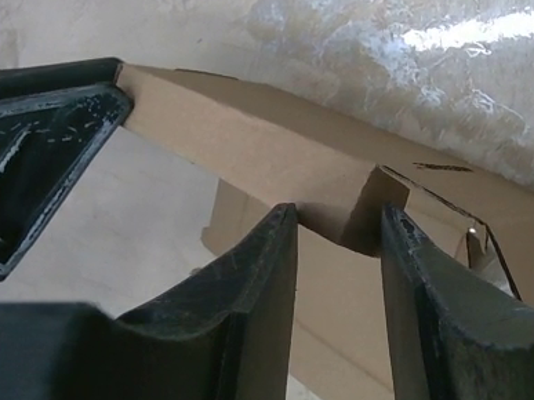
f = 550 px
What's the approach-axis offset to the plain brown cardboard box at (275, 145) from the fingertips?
27mm
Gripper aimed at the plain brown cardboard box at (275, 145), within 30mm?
Yes
